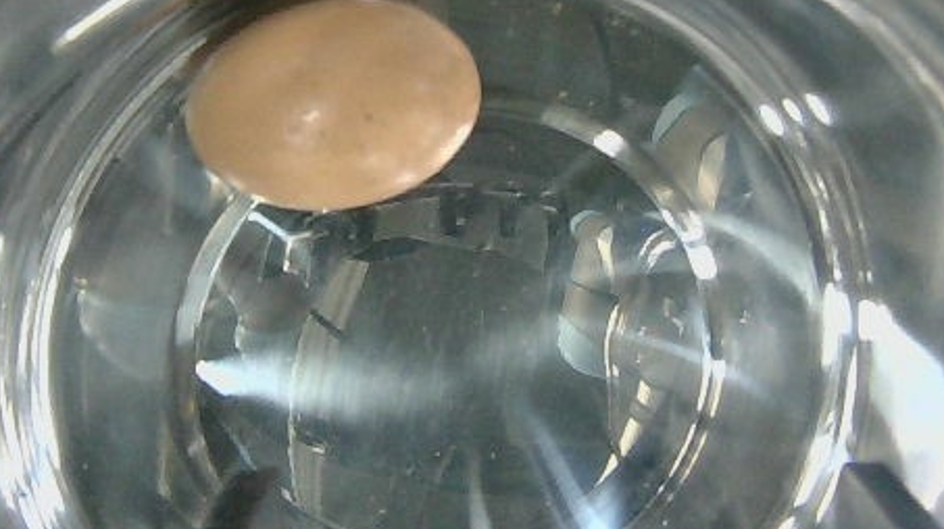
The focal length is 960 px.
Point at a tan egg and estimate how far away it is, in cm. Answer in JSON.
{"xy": [336, 103], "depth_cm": 18.7}
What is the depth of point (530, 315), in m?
0.236
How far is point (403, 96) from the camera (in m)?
0.190
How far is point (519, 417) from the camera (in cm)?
23.8
